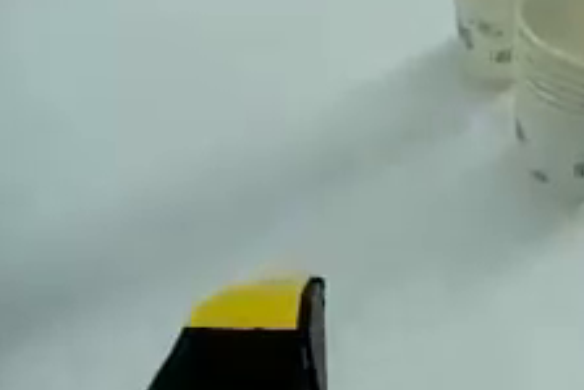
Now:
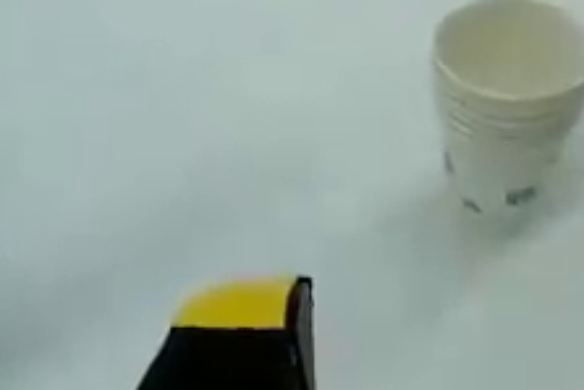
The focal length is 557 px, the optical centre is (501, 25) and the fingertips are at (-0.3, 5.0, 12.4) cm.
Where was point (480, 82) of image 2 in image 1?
[567, 48]
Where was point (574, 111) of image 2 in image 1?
out of view
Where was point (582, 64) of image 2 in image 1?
out of view
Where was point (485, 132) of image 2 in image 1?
[561, 102]
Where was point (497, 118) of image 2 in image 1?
[573, 89]
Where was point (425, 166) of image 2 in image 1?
[491, 138]
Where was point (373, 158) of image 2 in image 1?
[433, 133]
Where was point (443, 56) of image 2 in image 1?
[527, 23]
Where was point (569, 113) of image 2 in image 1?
out of view
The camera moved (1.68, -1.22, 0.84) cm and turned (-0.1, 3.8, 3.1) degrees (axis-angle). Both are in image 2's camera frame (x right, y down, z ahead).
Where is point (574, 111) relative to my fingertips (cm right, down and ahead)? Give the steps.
Match in image 1: out of view, so can't triangulate
Depth: about 24.6 cm
Right of the camera = (x - centre x) * depth / focal length = (574 - 501) * 24.6 / 557 = 3.2 cm
Down from the camera = (y - centre y) * depth / focal length = (111 - 25) * 24.6 / 557 = 3.8 cm
From the fingertips = (right, down, depth) - fingertips = (3.2, 3.8, 24.6) - (-0.3, 5.0, 12.4) = (3.5, -1.2, 12.2) cm
Between the fingers? no
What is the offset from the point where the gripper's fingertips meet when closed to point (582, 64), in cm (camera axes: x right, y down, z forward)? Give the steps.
Match in image 1: out of view, so can't triangulate
Depth: about 25.3 cm
Right of the camera = (x - centre x) * depth / focal length = (582 - 501) * 25.3 / 557 = 3.7 cm
Down from the camera = (y - centre y) * depth / focal length = (64 - 25) * 25.3 / 557 = 1.8 cm
From the fingertips = (right, down, depth) - fingertips = (3.7, 1.8, 25.3) - (-0.3, 5.0, 12.4) = (4.0, -3.2, 12.9) cm
Between the fingers? no
